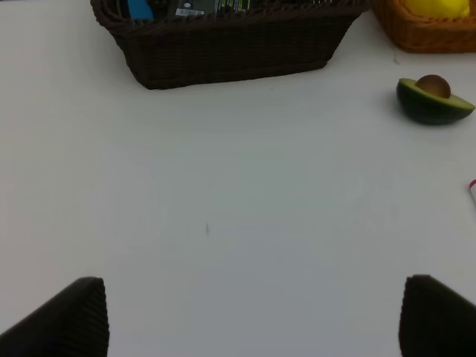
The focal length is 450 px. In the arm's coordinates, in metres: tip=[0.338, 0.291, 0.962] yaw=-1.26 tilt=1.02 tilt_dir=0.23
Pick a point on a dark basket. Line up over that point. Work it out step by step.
Dark basket: pixel (222, 52)
Where the gripper would land: below the picture
Gap right in the picture ≈ 0.004 m
Gap up in the picture ≈ 0.360 m
Picture right, in the arm's axes = (cos(yaw), sin(yaw)) = (cos(-1.26), sin(-1.26)) = (0.306, -0.952)
Picture up, in the arm's axes = (-sin(yaw), cos(yaw)) = (0.952, 0.306)
Move = gap right × picture right + gap up × picture up = 0.004 × (0.306, -0.952) + 0.360 × (0.952, 0.306) = (0.344, 0.106) m
New position = tip + move = (0.338, 0.291) + (0.344, 0.106) = (0.682, 0.397) m
Length of the move = √(0.344² + 0.106²) = 0.360 m
Already lined up (within 0.02 m)? 0.360 ≥ 0.02, so no
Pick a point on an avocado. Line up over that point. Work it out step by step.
Avocado: pixel (433, 100)
Where the gripper would land: below the picture
Gap right in the picture ≈ 0.236 m
Gap up in the picture ≈ 0.309 m
Picture right, in the arm's axes = (cos(yaw), sin(yaw)) = (cos(-1.26), sin(-1.26)) = (0.306, -0.952)
Picture up, in the arm's axes = (-sin(yaw), cos(yaw)) = (0.952, 0.306)
Move = gap right × picture right + gap up × picture up = 0.236 × (0.306, -0.952) + 0.309 × (0.952, 0.306) = (0.366, -0.130) m
New position = tip + move = (0.338, 0.291) + (0.366, -0.130) = (0.704, 0.161) m
Length of the move = √(0.366² + (-0.130)²) = 0.388 m
Already lined up (within 0.02 m)? 0.388 ≥ 0.02, so no
